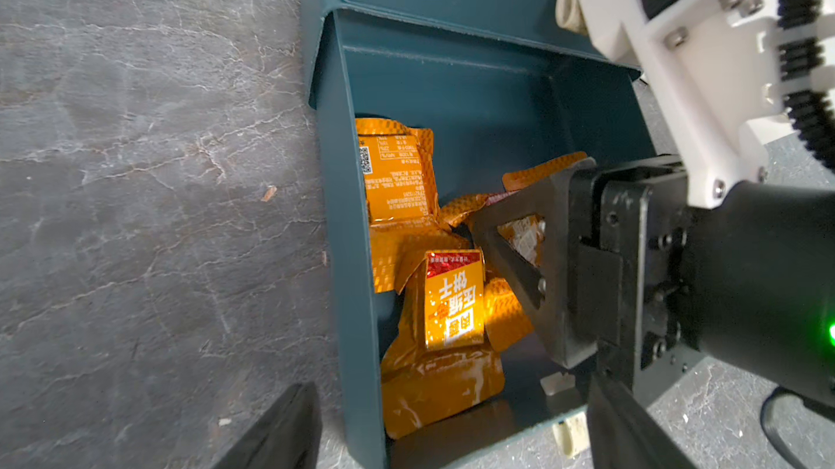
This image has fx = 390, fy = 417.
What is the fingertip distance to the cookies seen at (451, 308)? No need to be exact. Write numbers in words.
Nine centimetres
